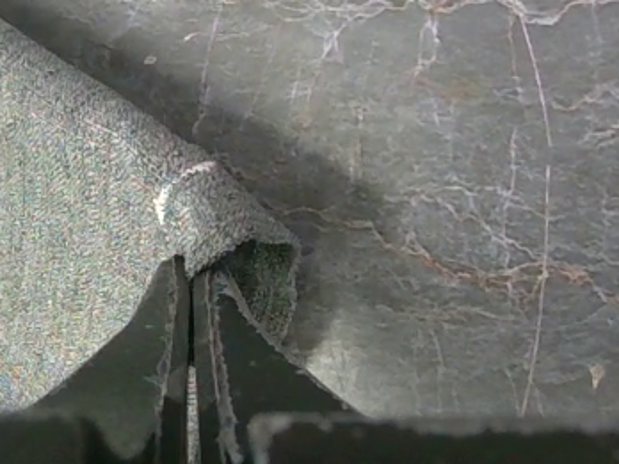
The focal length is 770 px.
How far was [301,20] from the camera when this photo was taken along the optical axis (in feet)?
0.57

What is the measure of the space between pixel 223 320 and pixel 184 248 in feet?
0.21

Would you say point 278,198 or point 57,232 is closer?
point 278,198

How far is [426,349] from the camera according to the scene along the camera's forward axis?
0.17 meters

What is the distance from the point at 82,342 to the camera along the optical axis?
200 mm

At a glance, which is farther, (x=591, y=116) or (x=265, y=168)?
(x=265, y=168)

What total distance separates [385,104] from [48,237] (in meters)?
0.10

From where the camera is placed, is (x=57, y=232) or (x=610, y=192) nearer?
(x=610, y=192)

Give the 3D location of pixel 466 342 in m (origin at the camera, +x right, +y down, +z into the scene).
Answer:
(0.031, 0.022, 0.164)

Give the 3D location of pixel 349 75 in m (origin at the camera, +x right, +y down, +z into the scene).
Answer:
(0.008, -0.034, 0.170)

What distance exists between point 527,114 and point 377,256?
42 millimetres

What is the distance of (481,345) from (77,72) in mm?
119

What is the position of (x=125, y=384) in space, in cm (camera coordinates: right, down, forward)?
(-2.1, 1.7, 8.5)

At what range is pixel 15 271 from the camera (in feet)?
0.68

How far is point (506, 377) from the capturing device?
0.16 m

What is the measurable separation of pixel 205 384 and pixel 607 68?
0.10 meters

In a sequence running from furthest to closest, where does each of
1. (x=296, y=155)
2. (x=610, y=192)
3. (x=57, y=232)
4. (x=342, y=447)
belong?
1. (x=57, y=232)
2. (x=296, y=155)
3. (x=610, y=192)
4. (x=342, y=447)

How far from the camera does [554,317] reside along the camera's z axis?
0.517 ft

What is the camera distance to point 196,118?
0.18 m

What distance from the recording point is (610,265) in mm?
153

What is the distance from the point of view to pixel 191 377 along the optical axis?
0.305ft

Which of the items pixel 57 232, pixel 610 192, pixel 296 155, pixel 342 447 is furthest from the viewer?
pixel 57 232
